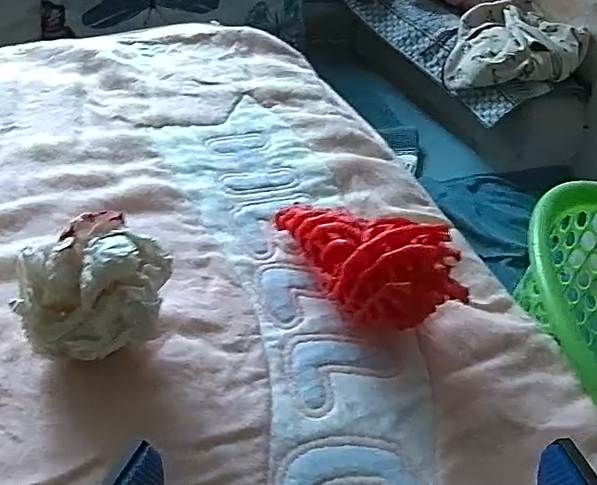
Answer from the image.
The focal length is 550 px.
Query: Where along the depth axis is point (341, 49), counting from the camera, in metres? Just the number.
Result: 1.283
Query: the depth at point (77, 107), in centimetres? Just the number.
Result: 34.9
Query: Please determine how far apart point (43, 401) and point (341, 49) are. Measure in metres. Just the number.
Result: 1.230
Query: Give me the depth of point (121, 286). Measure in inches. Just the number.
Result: 7.7
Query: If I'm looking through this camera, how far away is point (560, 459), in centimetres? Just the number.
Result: 9.5
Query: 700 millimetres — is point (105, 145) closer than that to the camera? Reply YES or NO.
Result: YES.
